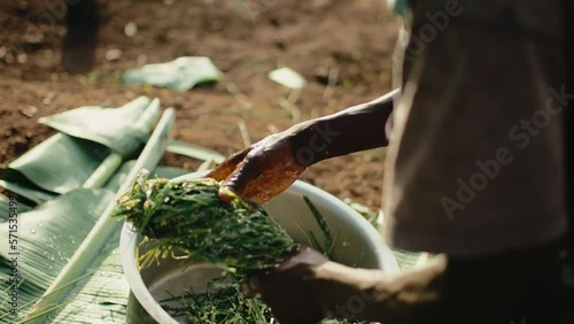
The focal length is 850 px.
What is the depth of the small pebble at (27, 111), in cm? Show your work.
Edges: (19, 110), (37, 110)
Physical size ≈ 8.2 cm
Apparent size = 37 - 19 = 18 px
Distance = focal length · physical size / apparent size = 850 · 8.2 / 18 = 387.2 cm
